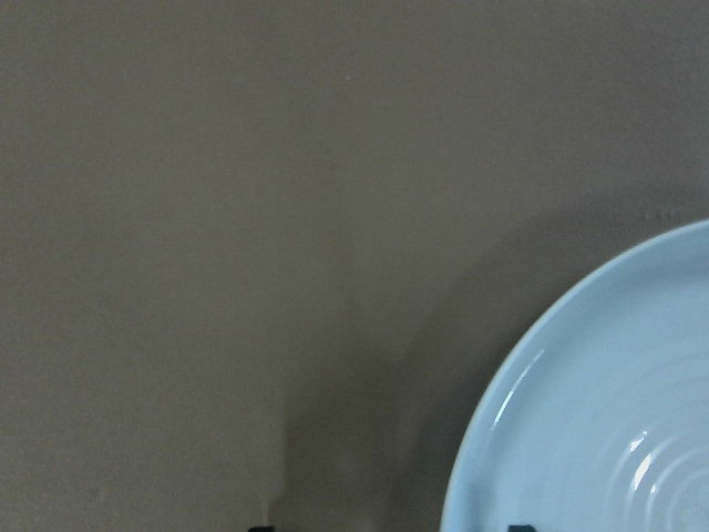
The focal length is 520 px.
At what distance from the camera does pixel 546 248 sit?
0.503 ft

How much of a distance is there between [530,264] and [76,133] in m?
0.134

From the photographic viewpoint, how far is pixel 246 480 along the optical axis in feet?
0.482

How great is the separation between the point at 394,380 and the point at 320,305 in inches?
1.22

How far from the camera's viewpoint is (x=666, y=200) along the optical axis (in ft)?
0.514

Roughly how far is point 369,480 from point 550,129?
11.6cm

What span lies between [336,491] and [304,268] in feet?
0.214

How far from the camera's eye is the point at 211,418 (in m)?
0.146

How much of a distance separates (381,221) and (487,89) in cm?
5.0

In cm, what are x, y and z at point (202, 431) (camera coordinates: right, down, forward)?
(-4.3, 4.6, 14.5)

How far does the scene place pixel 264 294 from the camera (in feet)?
0.480

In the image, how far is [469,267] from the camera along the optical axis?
0.497 feet

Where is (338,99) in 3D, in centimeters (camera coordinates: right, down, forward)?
(-0.5, -4.9, 14.7)

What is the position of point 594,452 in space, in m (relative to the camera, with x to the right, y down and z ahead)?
(0.068, 0.052, 0.147)

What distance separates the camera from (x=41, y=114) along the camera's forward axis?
0.140 m

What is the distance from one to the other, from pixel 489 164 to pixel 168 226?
0.307ft

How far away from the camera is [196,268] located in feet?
0.474

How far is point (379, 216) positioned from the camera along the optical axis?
0.488 ft
